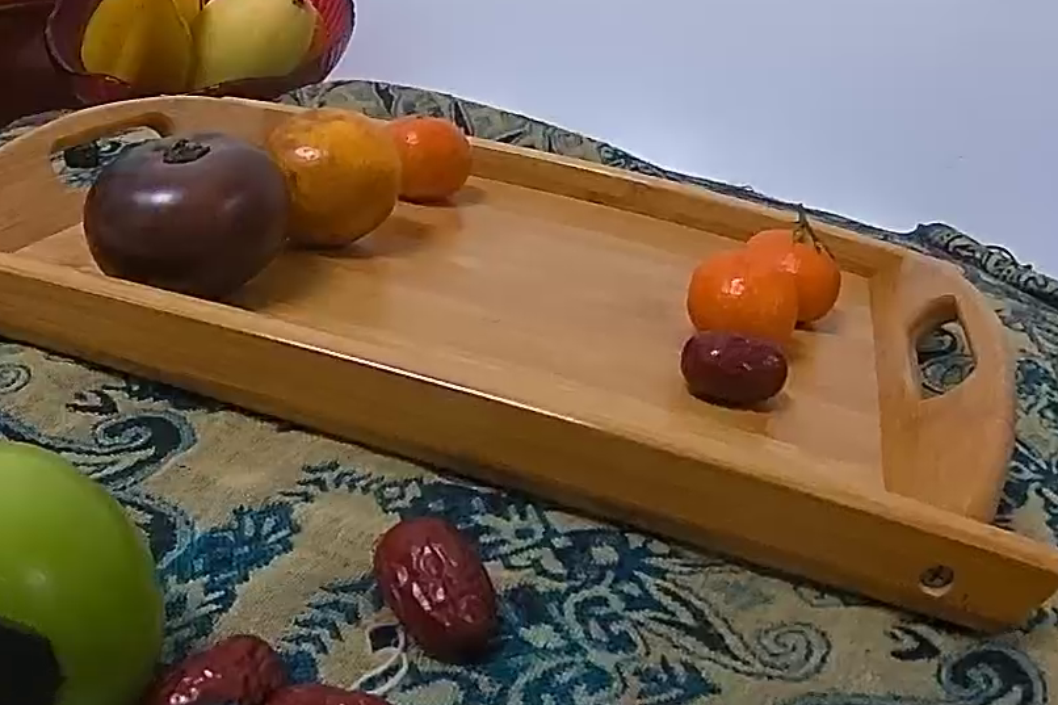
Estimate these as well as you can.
(1) To slide the dark purple fruit @ (187,213) until it touches the red date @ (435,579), which way, left or right, must the dark purple fruit @ (187,213) be pushed as seen in the image?
Solution: Right
(2) From the camera's view, is the claim 'the red date is not right of the dark purple fruit @ (187,213)' mistaken?
Solution: Yes
(3) If a horizontal line swept down the image from its top edge, which would it touch first, the dark purple fruit @ (187,213) or the red date?
Solution: The dark purple fruit
(4) Reading the picture as a north-up map, is the red date further south than the dark purple fruit @ (187,213)?
Solution: Yes
